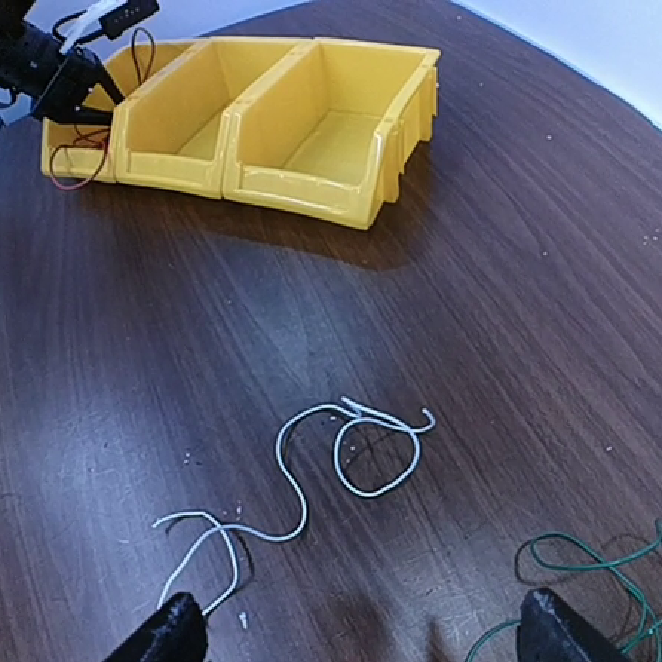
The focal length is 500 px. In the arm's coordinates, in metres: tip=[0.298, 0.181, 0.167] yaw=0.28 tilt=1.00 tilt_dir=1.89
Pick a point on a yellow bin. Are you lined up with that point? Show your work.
Yellow bin: at (325, 132)
Where the gripper would land if lowered straight down: (383, 637)
Error right in the picture ≈ -0.036 m
Error up in the picture ≈ 0.402 m
Picture right, in the arm's axes = (cos(yaw), sin(yaw)) = (cos(0.28), sin(0.28)) = (0.961, 0.276)
Picture up, in the arm's axes = (-sin(yaw), cos(yaw)) = (-0.276, 0.961)
Move = error right × picture right + error up × picture up = -0.036 × (0.961, 0.276) + 0.402 × (-0.276, 0.961) = (-0.146, 0.376) m
Goal = tip + move = (0.298, 0.181) + (-0.146, 0.376) = (0.152, 0.557) m
Length of the move = √((-0.146)² + 0.376²) = 0.403 m
Lined up (within 0.02 m)? 0.403 ≥ 0.02, so no
